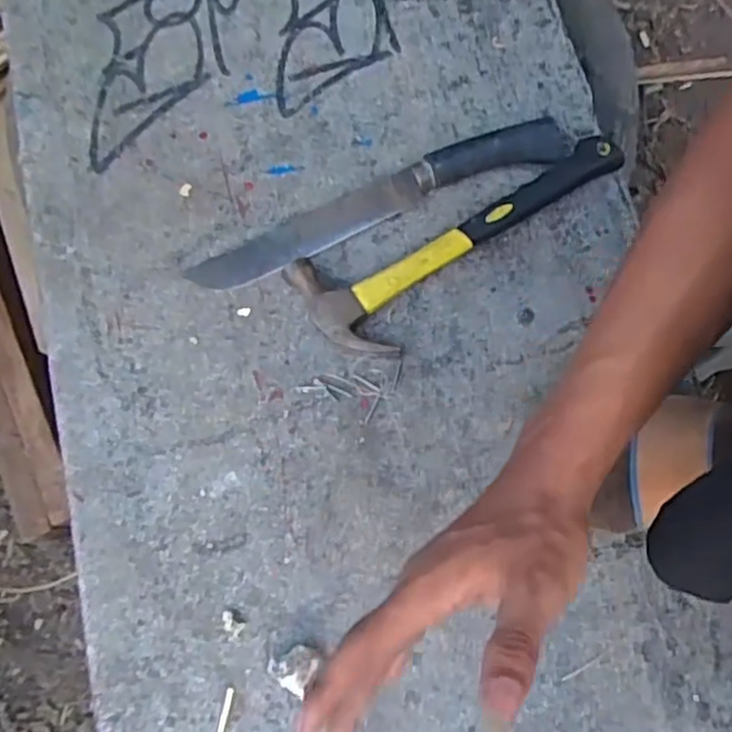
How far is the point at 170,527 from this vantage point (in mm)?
512

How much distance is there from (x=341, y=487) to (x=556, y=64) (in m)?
0.383

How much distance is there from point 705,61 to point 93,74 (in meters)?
0.729

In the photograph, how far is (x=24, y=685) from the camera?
29.16 inches

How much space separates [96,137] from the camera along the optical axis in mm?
591

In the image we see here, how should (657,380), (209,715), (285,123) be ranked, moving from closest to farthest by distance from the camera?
(657,380), (209,715), (285,123)

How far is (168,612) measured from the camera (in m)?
0.497

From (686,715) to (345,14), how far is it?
584mm

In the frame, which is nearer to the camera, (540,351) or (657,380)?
(657,380)

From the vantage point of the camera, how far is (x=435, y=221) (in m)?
0.562

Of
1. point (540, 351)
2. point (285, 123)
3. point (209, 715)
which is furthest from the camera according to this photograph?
point (285, 123)

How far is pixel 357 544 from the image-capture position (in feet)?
1.647

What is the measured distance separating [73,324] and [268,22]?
289 mm

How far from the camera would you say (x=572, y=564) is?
1.006 ft

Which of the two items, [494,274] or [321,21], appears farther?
[321,21]

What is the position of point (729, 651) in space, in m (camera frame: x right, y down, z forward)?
(0.244, 0.192, 0.467)

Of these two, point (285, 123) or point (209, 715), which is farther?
point (285, 123)

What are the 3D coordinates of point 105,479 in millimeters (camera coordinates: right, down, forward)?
(-175, 77, 523)

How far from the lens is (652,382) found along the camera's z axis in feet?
1.090

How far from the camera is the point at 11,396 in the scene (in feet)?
2.563

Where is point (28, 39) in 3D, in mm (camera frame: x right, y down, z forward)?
(-266, -261, 617)

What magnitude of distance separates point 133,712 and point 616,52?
2.228ft
